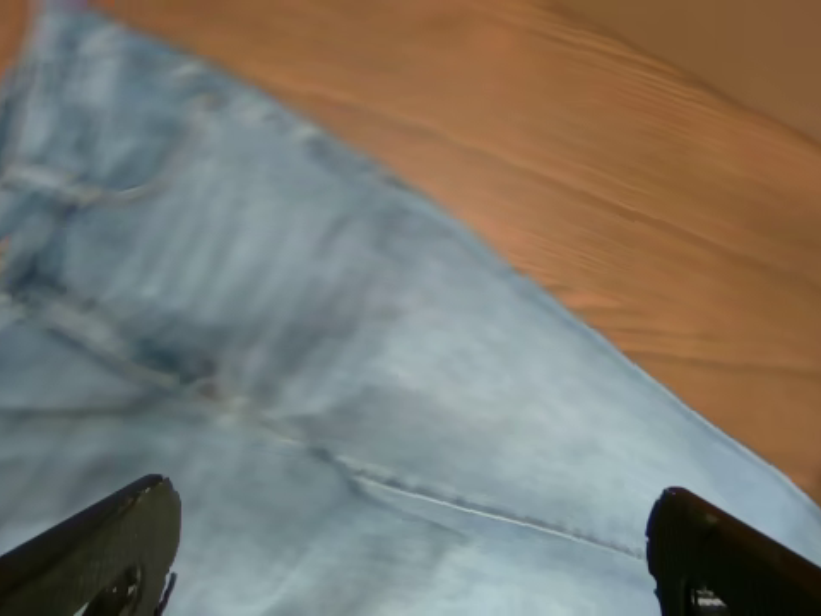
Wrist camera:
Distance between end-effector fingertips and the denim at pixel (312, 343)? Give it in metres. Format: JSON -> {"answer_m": 0.334}
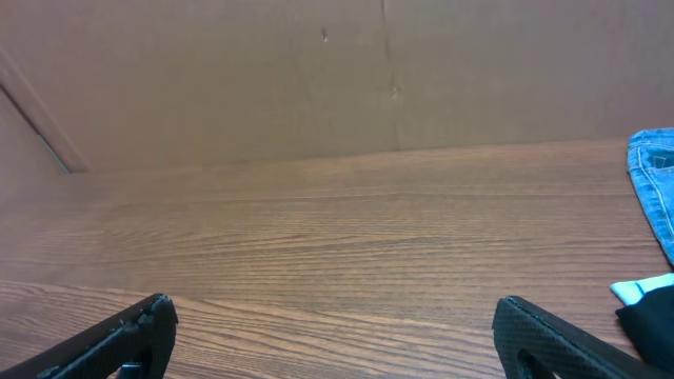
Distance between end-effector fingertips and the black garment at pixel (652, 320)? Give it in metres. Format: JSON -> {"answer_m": 0.267}
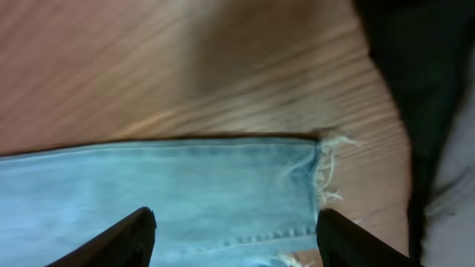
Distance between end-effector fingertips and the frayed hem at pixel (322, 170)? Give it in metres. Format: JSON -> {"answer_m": 0.126}
